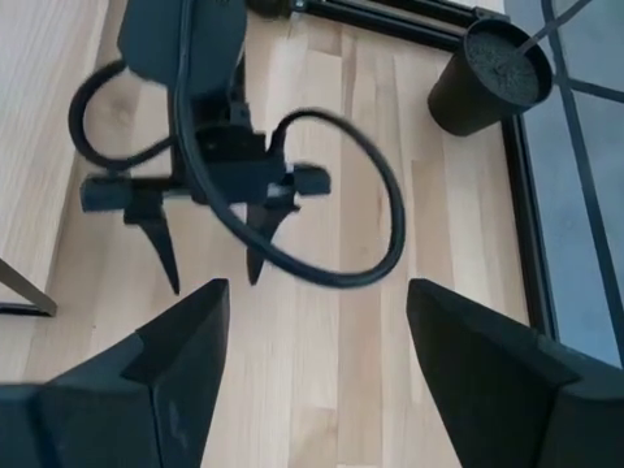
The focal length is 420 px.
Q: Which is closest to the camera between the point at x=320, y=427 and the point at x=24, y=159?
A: The point at x=24, y=159.
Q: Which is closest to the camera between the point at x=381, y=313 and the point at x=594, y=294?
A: The point at x=381, y=313.
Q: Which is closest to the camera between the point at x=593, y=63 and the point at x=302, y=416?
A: The point at x=302, y=416.
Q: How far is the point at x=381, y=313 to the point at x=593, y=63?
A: 262.6 centimetres.
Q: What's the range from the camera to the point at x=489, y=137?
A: 60.3 centimetres.
